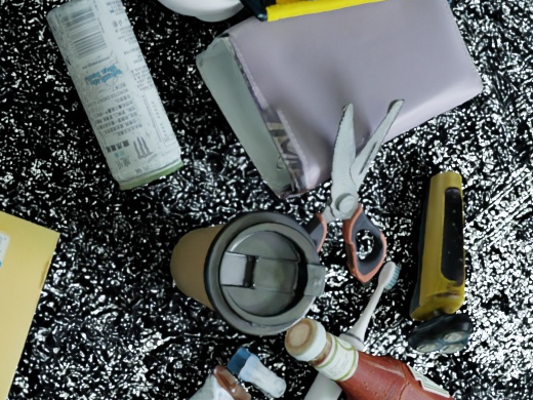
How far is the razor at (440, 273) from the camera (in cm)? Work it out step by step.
Edges: (447, 171), (441, 352)
True size parallel to the image plane ≈ 16.7 cm
Size in the image = √((447 - 441)² + (352 - 171)²) = 181 px
Focal length ≈ 940 px
Distance from the camera = focal length · true size / size in the image = 940 · 16.7 / 181 = 86.7 cm
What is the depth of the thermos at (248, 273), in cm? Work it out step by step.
Edges: (170, 273), (326, 273)
True size parallel to the image plane ≈ 12.2 cm
Size in the image = 326 - 170 = 156 px
Distance from the camera = focal length · true size / size in the image = 940 · 12.2 / 156 = 73.5 cm
